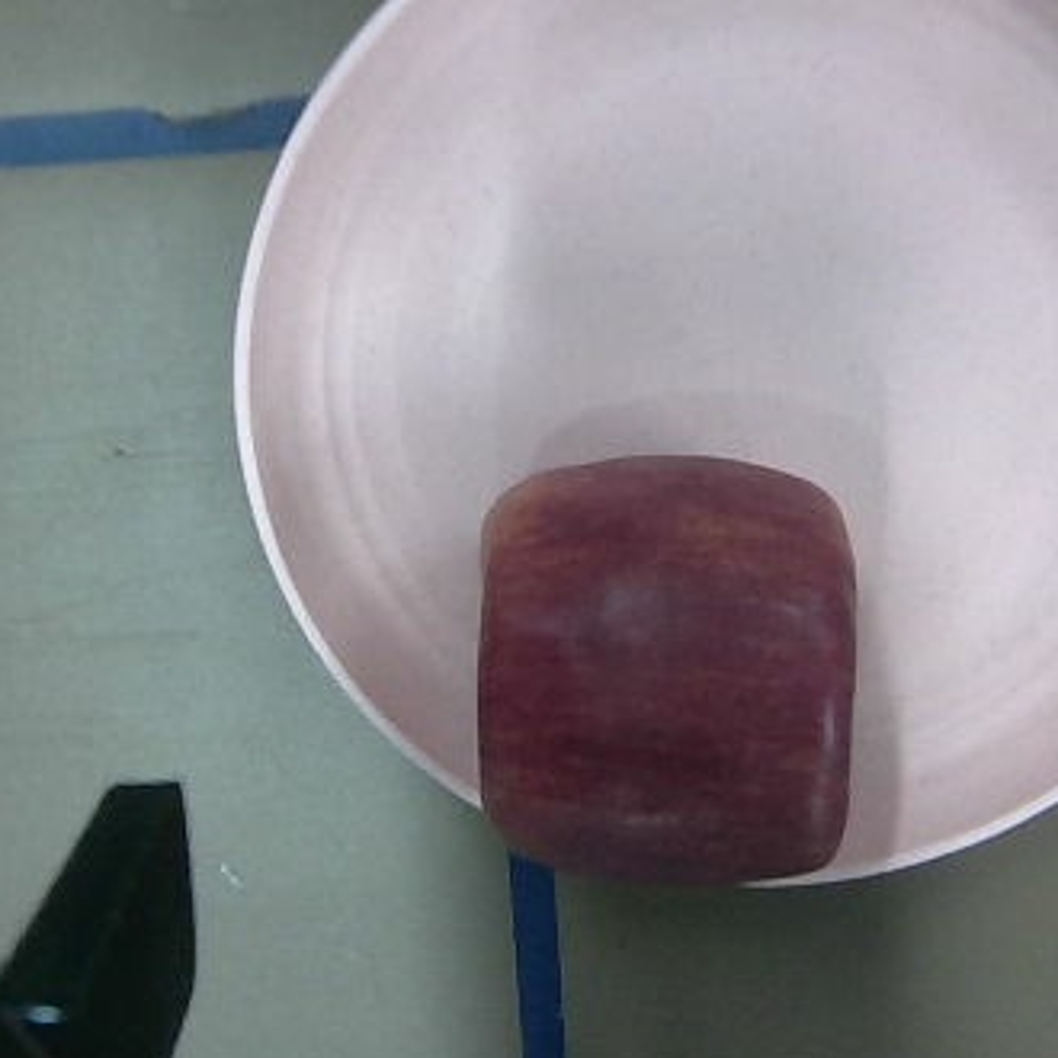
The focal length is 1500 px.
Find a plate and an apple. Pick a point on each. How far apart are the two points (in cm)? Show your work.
Plate: pixel (819, 155), depth ≈ 28.4 cm
Apple: pixel (665, 684), depth ≈ 23.4 cm
Gap across the image ≈ 9.8 cm
Depth gap = 28.4 − 23.4 = 5.0 cm
Straight-line distance = √(gap across the image² + depth gap²) = √(9.8² + 5.0²) = 11.0 cm
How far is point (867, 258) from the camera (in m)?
0.289
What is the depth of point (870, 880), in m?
0.330
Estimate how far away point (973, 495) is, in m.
0.301
